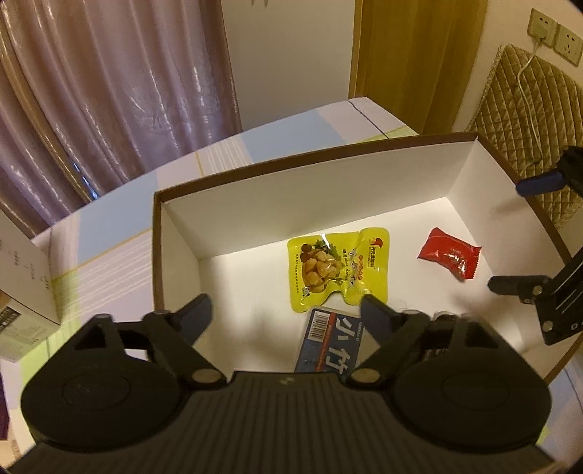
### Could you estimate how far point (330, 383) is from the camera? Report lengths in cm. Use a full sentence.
Along the camera's viewing axis, point (330, 383) is 5.8 cm out.

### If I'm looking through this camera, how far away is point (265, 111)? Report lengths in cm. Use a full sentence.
The distance from the camera to point (265, 111) is 58.2 cm.

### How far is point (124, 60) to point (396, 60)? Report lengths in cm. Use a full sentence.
The segment joining point (124, 60) and point (396, 60) has a length of 79.8 cm.

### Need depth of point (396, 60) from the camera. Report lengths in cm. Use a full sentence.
The range from the camera to point (396, 60) is 36.3 cm.

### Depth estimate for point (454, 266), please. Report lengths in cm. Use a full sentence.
Relative to the camera, point (454, 266) sits at a depth of 25.0 cm.

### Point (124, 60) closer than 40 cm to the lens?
no

